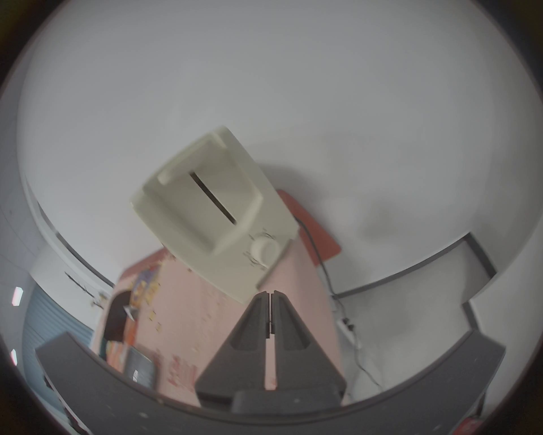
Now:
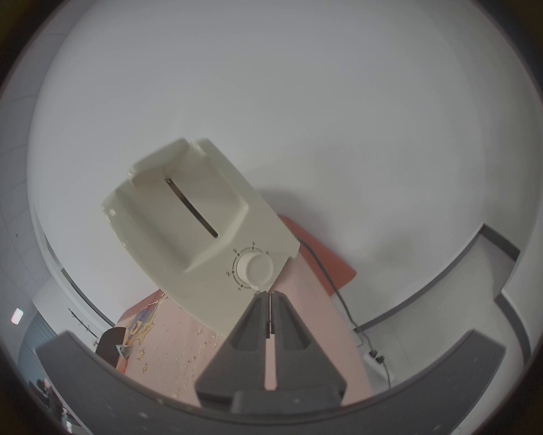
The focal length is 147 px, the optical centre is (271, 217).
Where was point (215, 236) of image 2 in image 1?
[234, 223]
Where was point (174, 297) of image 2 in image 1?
[199, 272]
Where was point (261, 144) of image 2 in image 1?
[271, 121]
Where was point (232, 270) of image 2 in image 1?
[247, 250]
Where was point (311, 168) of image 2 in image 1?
[317, 151]
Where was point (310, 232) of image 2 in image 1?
[306, 209]
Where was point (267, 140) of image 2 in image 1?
[278, 118]
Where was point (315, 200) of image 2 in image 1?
[315, 181]
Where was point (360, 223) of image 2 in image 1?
[352, 207]
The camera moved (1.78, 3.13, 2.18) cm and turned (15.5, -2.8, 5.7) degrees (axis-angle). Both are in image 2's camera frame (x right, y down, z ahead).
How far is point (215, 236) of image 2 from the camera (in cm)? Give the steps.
Match in image 1: (234, 223)
Lens distortion: small
With the camera's turn undone = (234, 223) rotated by (-15.5, 2.8, -5.7) degrees = (243, 267)
Disparity in y = 267 − 236 = 31 px
Pixels from centre = 267 − 217 = 50 px
Depth = (focal length × move down − pixels from centre × move ahead) ÷ disparity = (147 × 3.13 − 50 × 2.18) ÷ 31 = (460.11 − 109) ÷ 31 = 351.11 ÷ 31 = 11.3 cm
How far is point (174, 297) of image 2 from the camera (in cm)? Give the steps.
Match in image 1: (199, 272)
Lens distortion: too large to triangulate
Depth by eye ≈ 8.5 cm
